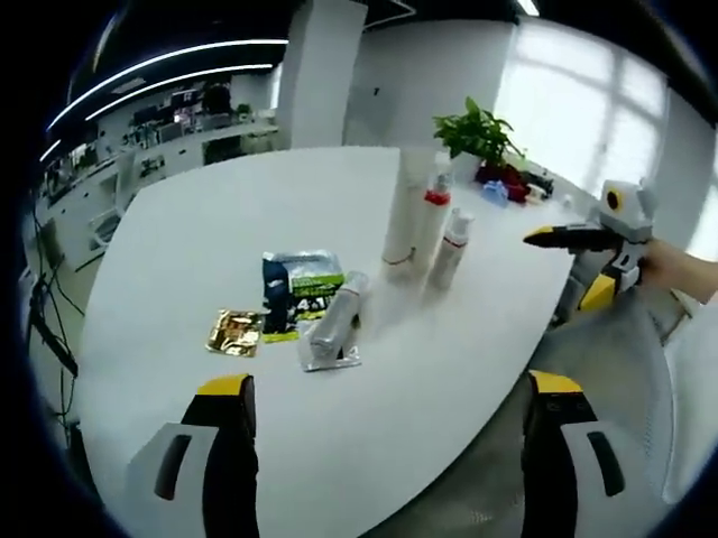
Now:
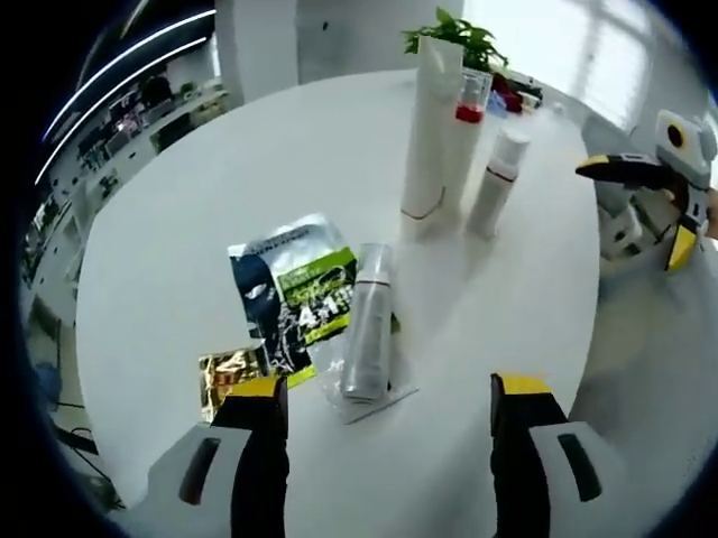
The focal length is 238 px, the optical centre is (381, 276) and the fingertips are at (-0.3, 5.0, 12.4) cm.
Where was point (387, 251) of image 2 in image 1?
[364, 279]
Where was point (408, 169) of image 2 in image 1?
[388, 230]
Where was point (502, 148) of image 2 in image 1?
[454, 222]
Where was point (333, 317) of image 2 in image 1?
[320, 309]
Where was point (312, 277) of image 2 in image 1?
[314, 284]
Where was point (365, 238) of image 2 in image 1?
[353, 268]
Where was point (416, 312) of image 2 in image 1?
[375, 322]
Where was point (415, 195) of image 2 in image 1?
[390, 248]
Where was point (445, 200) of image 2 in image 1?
[415, 257]
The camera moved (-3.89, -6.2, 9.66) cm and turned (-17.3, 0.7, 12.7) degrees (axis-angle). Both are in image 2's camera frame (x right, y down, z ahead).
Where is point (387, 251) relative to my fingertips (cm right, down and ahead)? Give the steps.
Match in image 1: (364, 279)
Lens distortion: small
Corrected for the turn = (364, 279) rotated by (17.3, -0.7, -12.7) degrees = (353, 210)
Parallax in y = 210 - 251 = -41 px
Pixels from centre = 210 - 276 = -66 px
Depth = (focal length * move down - pixels from centre * move ahead) / parallax = (238 * (-6.2) - (-66) * 9.66) / (-41) = (-1475.6 - (-637.56)) / (-41) = -838.04 / (-41) = 20.4 cm
Right of the camera = (x - centre x) * depth / focal length = (387 - 381) * 20.4 / 238 = 0.5 cm
Down from the camera = (y - centre y) * depth / focal length = (251 - 276) * 20.4 / 238 = -2.1 cm
From the fingertips = (right, down, depth) - fingertips = (0.5, -2.1, 20.4) - (-0.3, 5.0, 12.4) = (0.8, -7.1, 8.0) cm
If I closed now, would that point be between the fingertips? no
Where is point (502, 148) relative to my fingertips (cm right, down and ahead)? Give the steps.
Match in image 1: (454, 222)
Lens distortion: too large to triangulate
Depth by eye ≈ 16.1 cm
Right of the camera ≈ 10.2 cm
Down from the camera ≈ -10.8 cm
From the fingertips = (right, down, depth) - fingertips = (10.2, -10.8, 16.1) - (-0.3, 5.0, 12.4) = (10.5, -15.8, 3.7) cm
If I closed now, would that point be between the fingertips? no
